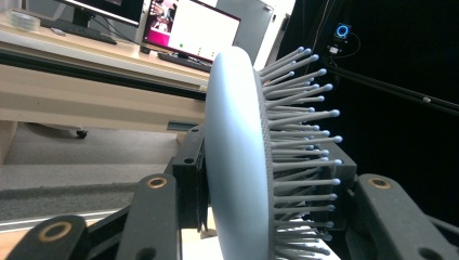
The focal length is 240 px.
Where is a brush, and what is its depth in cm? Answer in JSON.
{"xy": [266, 159], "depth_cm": 7.1}
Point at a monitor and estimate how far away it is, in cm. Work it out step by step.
Location: (189, 28)
Opposite edges: (148, 16), (233, 41)
Size in the image = sqrt((233 - 148)^2 + (41 - 16)^2) = 89 px
Real size: about 60.2 cm
Distance from the camera = focal length * real size / size in the image = 240 * 60.2 / 89 = 162.3 cm
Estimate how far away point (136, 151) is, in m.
1.79
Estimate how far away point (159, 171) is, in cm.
165.9
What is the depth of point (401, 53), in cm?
107.4
